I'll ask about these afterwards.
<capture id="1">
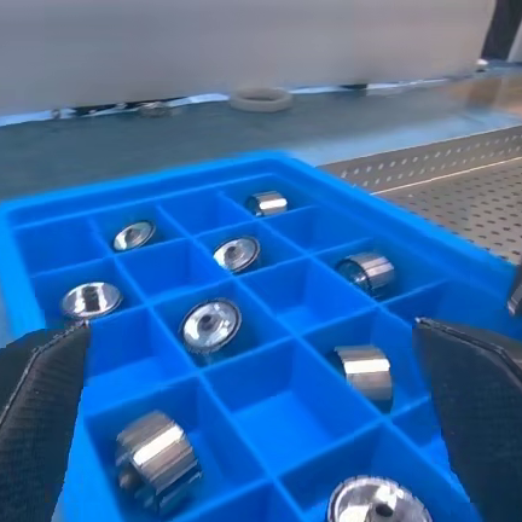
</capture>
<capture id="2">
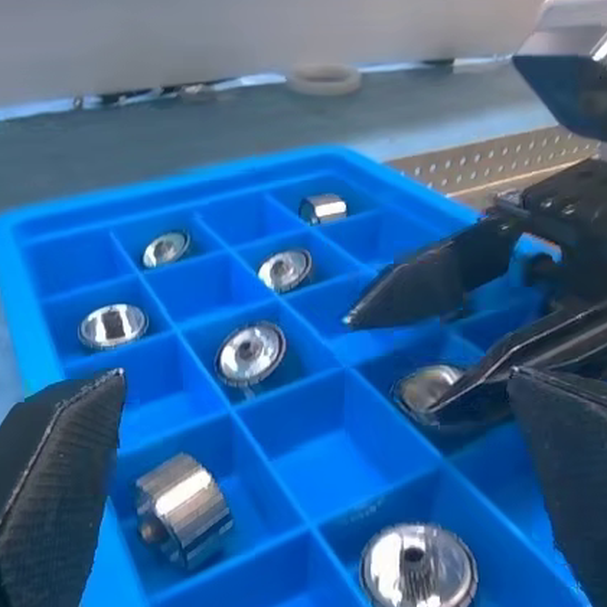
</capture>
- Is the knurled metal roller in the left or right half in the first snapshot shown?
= left
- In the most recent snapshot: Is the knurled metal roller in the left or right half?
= left
